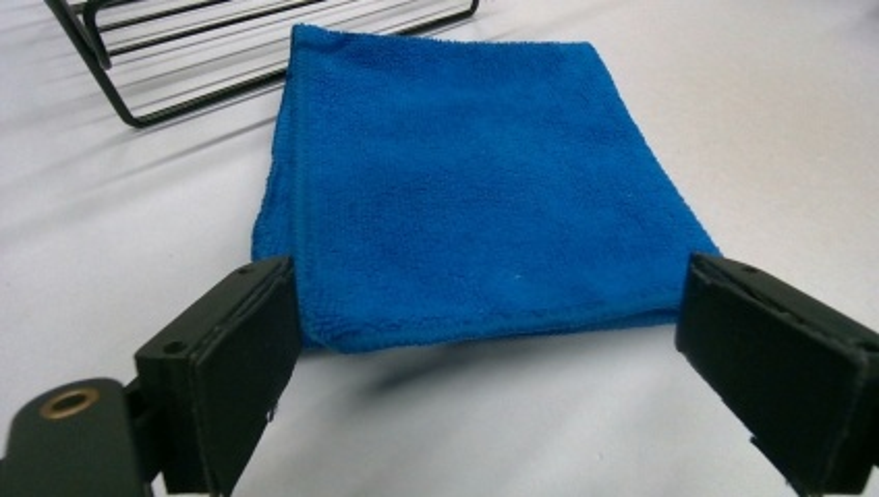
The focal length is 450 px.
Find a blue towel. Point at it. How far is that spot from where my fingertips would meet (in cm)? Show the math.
Where the fingertips would meet: pixel (478, 278), depth ≈ 11.4 cm
Blue towel: pixel (477, 216), depth ≈ 16.4 cm
Ahead = object depth − fingertip depth = 16.4 − 11.4 = 5.0 cm
Right of the fingertips ≈ 0.4 cm
Down from the fingertips ≈ -1.9 cm
Distance = √(ahead² + right² + down²) = √(5.0² + 0.4² + (-1.9)²) = 5.4 cm
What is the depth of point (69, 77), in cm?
20.6
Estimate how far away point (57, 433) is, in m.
0.053
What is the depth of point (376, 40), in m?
0.211
